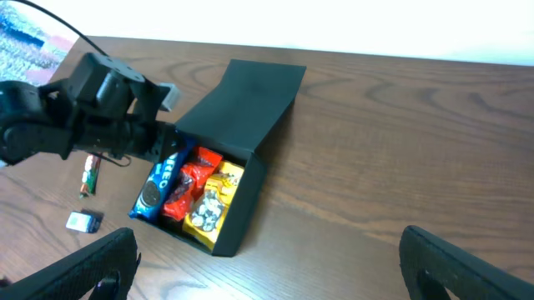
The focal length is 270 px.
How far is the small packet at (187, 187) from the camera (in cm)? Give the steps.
Actual size ≈ 14.3 cm
Endpoints: (170, 217), (209, 150)
Apparent size = √((209 - 170)² + (217 - 150)²) = 78 px
Depth = focal length · actual size / apparent size = 270 · 14.3 / 78 = 49.5 cm
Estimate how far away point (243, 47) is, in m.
0.687
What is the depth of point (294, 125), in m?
0.551
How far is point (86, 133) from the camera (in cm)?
33.7
